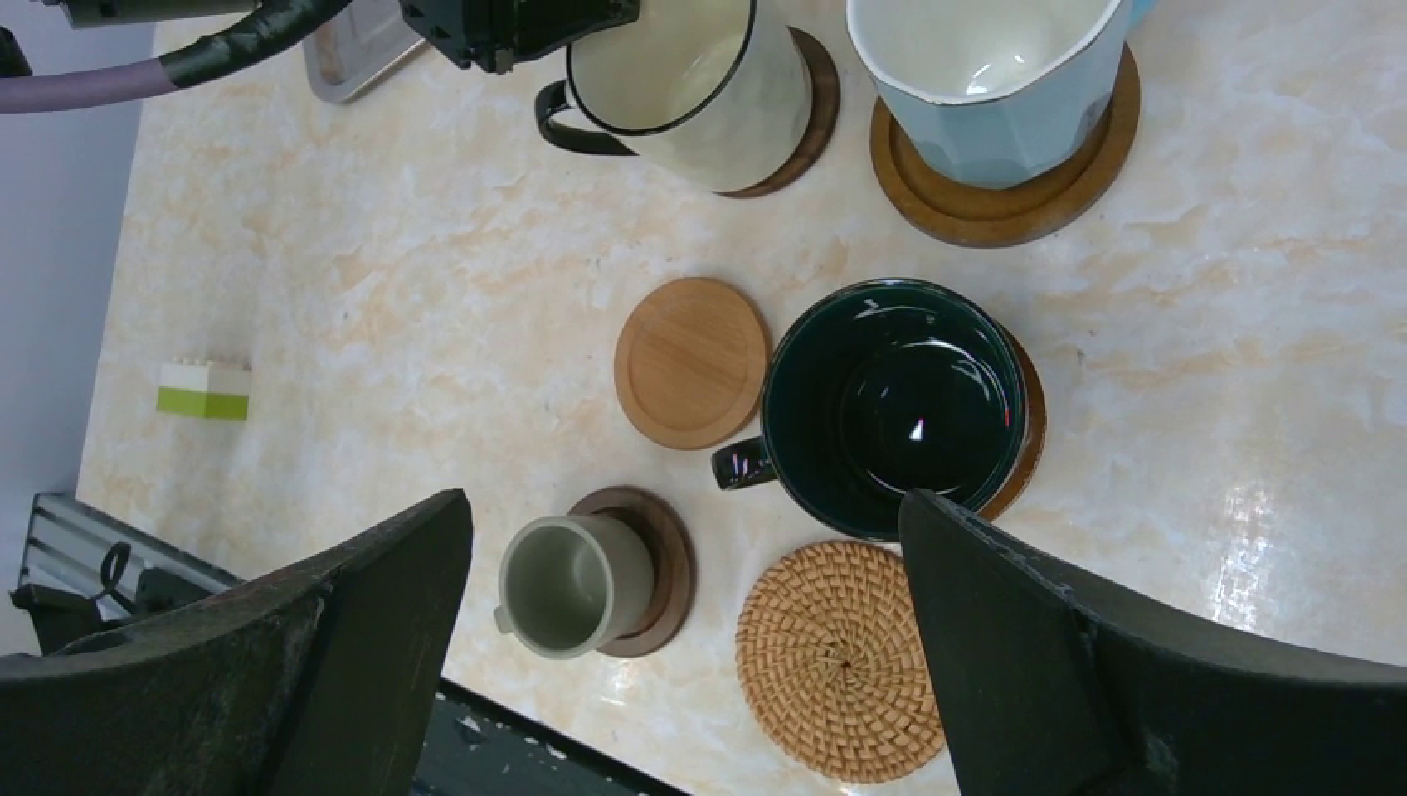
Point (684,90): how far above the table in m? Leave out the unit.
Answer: 0.029
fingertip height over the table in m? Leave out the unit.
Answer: 0.202
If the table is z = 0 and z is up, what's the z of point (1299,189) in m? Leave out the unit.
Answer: 0.000
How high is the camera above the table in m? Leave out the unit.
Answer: 0.335
